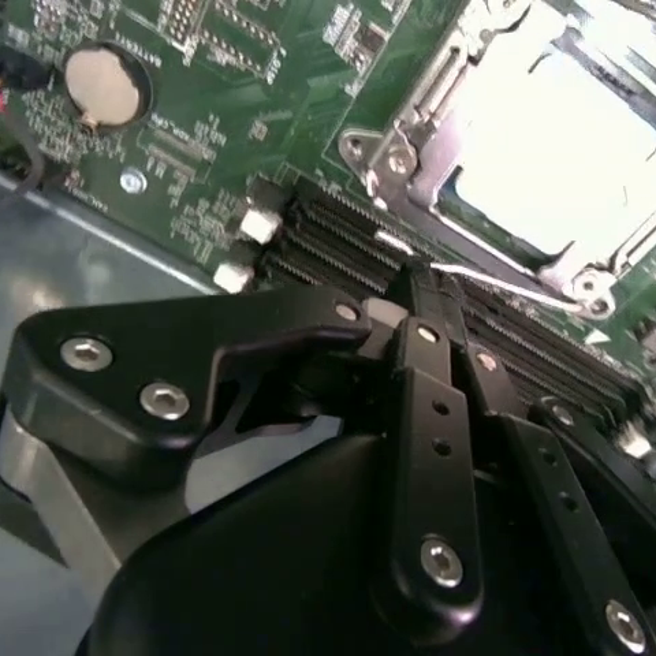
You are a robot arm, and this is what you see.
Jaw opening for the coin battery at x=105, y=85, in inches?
~0.9 inches
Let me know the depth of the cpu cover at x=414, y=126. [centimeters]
~14.5 centimeters
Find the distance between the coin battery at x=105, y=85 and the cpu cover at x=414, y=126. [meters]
~0.084 meters
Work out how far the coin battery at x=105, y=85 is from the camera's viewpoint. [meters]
~0.145 meters
